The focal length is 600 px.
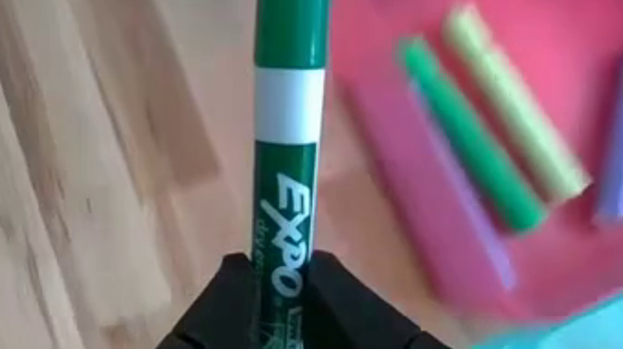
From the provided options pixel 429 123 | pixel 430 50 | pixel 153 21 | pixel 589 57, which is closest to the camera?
pixel 429 123

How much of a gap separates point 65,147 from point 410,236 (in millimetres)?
176

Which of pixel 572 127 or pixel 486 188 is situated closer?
pixel 486 188

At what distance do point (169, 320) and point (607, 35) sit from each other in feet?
1.05

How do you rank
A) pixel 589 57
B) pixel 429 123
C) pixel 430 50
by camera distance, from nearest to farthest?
pixel 429 123 < pixel 430 50 < pixel 589 57

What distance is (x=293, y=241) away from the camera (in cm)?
9.7

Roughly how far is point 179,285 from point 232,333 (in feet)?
0.67

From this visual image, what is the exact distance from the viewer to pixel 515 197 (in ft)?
1.06

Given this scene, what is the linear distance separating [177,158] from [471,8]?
0.20m

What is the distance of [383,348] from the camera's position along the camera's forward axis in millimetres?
72

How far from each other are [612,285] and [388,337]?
0.818ft

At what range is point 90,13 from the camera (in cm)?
29.5

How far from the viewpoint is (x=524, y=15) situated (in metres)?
0.38

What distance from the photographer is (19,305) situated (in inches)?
9.61

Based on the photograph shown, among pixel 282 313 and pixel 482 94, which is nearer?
pixel 282 313

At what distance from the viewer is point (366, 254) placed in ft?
1.00

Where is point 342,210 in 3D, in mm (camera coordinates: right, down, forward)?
(15, 18, 308)

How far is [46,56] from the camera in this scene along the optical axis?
0.28 m

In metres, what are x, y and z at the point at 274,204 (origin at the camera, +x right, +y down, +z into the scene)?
(-0.006, 0.005, 0.095)

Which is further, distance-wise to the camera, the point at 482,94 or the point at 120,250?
the point at 482,94

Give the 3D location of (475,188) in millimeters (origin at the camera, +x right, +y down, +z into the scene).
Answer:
(85, 7, 333)

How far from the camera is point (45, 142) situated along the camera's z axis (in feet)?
0.88

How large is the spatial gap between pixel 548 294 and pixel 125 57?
0.809ft
